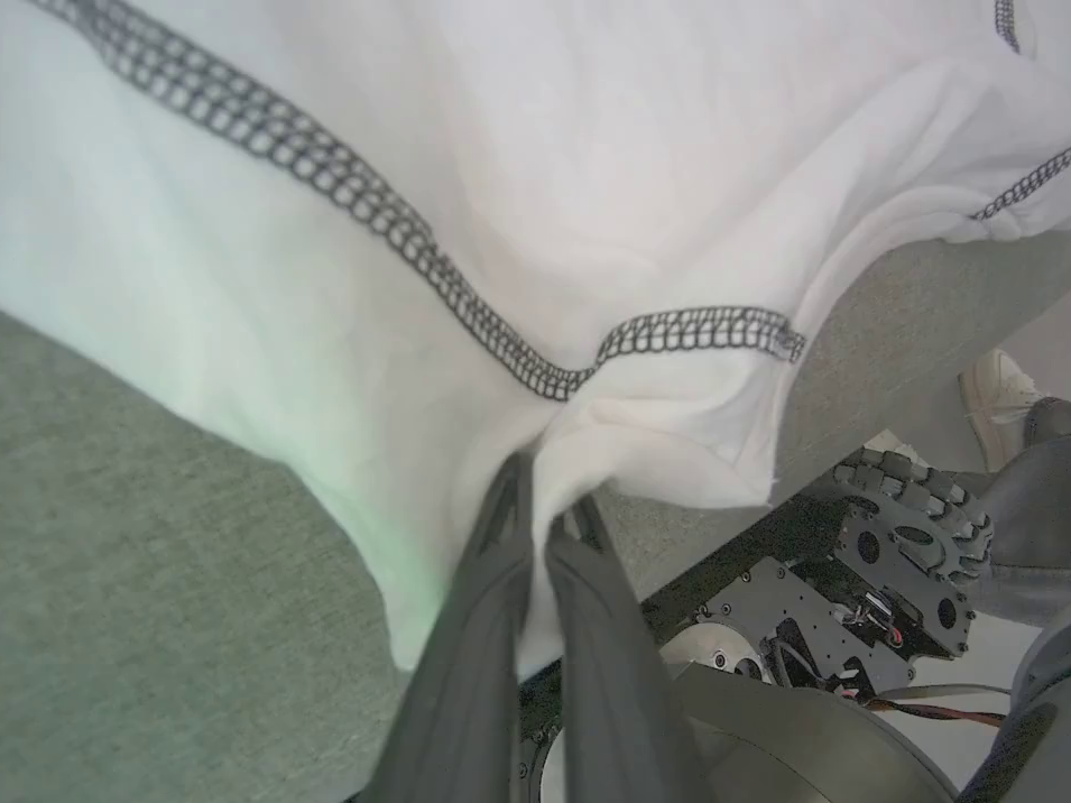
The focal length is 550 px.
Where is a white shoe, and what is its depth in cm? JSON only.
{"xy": [997, 388], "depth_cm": 77.5}
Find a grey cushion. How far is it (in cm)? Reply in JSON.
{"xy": [116, 643], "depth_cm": 7.7}
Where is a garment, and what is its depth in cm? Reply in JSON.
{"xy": [440, 242], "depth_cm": 10.2}
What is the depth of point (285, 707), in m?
0.095
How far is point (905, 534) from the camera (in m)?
0.422
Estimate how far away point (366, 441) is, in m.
0.089
